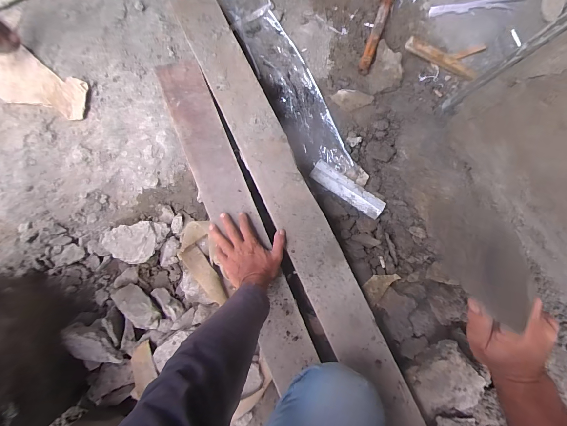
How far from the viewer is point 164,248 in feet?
2.514

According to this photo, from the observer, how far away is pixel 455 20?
2.440 feet

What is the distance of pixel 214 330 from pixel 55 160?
726mm

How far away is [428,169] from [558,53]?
1.217 ft

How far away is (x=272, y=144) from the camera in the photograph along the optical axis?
66.2cm

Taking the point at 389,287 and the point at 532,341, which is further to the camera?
the point at 389,287

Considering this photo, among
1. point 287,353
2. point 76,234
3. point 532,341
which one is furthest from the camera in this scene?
point 76,234

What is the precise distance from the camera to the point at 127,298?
72.7cm

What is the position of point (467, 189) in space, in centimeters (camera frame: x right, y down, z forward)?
(40.9, -5.1, 62.3)

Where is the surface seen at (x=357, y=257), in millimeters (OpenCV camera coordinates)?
(183, 110, 697)

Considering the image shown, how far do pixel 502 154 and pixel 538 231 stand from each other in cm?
14.0

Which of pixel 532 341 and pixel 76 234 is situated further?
pixel 76 234

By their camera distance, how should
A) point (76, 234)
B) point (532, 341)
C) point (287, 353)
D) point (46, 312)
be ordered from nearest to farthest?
point (532, 341) < point (287, 353) < point (46, 312) < point (76, 234)

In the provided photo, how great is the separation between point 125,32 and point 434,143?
878 mm

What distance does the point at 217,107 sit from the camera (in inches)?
27.11

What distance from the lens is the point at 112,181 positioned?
76.6 cm

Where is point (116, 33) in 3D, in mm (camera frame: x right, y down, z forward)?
(-467, -500, 786)

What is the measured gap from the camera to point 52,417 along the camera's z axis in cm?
63.0

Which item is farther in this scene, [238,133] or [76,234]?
[76,234]

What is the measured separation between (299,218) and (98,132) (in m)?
0.612

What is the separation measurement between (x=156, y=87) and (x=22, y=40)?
0.369m

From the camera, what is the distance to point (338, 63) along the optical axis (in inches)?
30.13

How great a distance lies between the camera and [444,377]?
0.633 metres
